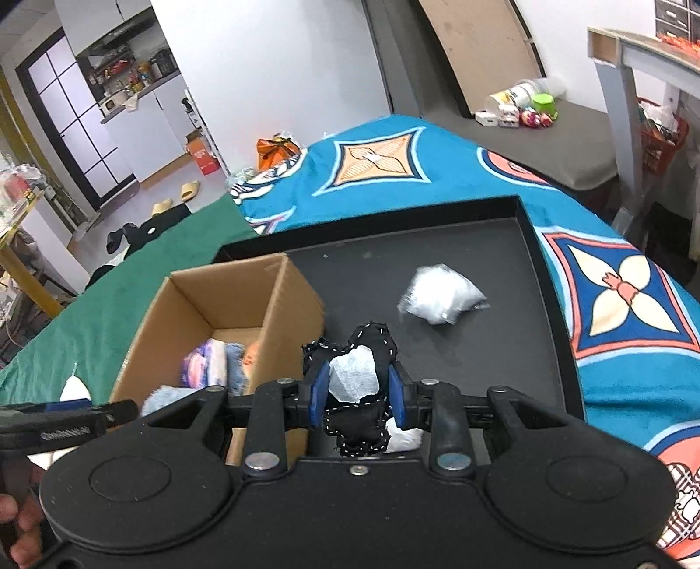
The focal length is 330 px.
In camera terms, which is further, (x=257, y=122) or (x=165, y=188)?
(x=165, y=188)

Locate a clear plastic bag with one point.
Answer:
[439,295]

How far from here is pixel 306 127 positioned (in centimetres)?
146.9

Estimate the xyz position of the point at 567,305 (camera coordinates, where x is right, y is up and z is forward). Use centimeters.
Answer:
(20.3, -1.7, 27.1)

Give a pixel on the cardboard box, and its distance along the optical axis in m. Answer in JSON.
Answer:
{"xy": [288, 301], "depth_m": 0.257}

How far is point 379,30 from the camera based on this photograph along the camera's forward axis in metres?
1.21

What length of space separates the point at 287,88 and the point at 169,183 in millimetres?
1383

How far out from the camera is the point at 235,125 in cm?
132.6

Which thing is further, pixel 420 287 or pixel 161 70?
pixel 161 70

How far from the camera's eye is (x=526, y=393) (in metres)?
0.23

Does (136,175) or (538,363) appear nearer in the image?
(538,363)

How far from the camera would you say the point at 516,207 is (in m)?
0.34

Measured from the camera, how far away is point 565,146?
1.612 feet

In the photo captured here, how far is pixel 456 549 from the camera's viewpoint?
3.5 cm

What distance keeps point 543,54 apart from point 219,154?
150.1cm

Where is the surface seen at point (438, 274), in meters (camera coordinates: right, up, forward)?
(0.073, 0.013, 0.295)

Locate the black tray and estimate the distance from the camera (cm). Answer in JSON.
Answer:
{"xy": [502, 244], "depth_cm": 33.7}

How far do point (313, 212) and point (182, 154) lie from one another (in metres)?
2.43

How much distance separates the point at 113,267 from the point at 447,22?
4.950ft

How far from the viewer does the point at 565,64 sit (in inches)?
23.15
